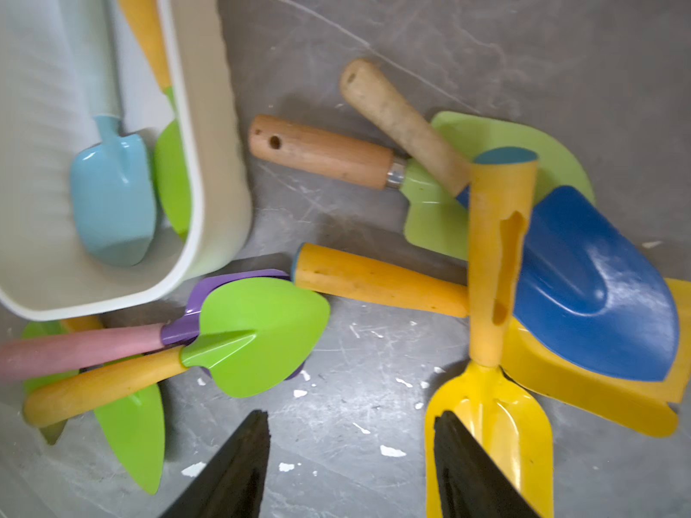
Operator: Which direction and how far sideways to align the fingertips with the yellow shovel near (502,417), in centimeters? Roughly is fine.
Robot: Right: 9 cm
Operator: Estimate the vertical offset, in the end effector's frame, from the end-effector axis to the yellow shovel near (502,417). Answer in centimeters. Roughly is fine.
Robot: Down: 7 cm
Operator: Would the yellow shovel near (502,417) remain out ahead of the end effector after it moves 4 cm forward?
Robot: Yes
